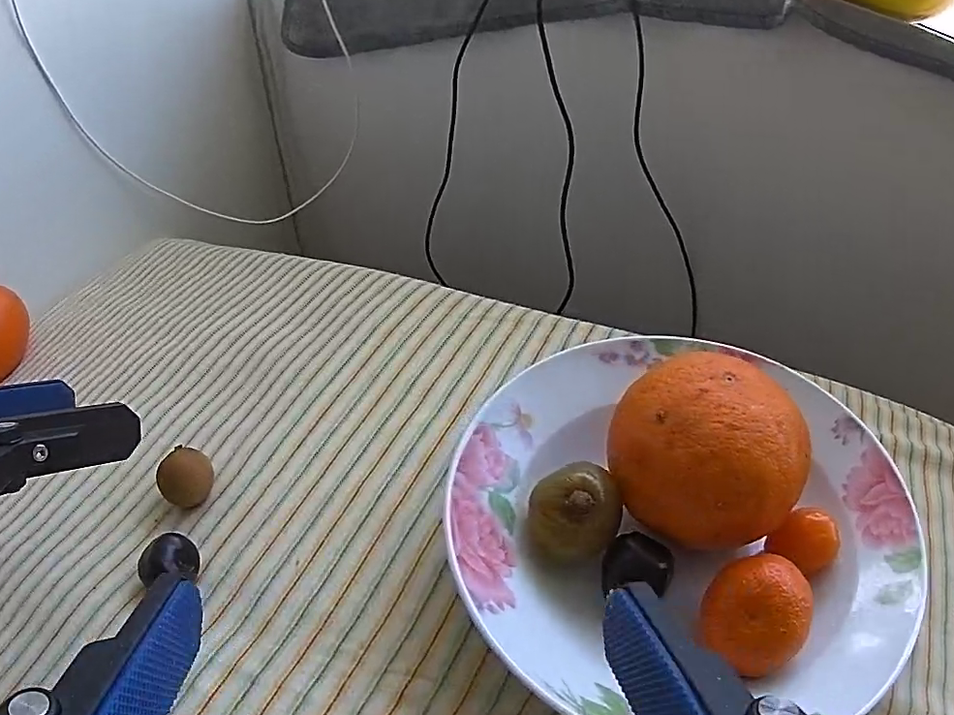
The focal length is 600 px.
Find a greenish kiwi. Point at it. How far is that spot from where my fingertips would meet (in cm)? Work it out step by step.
Where the fingertips would meet: pixel (403, 591), depth ≈ 12.9 cm
Greenish kiwi: pixel (574, 513), depth ≈ 17.7 cm
Ahead = object depth - fingertip depth = 17.7 - 12.9 = 4.8 cm
Right of the fingertips ≈ 5.3 cm
Down from the fingertips ≈ -1.0 cm
Straight-line distance = √(ahead² + right² + down²) = √(4.8² + 5.3² + (-1.0)²) = 7.2 cm
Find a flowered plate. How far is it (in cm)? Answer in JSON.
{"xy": [889, 591], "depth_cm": 14.2}
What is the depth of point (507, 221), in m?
0.450
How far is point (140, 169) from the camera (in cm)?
43.4
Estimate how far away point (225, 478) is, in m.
0.253
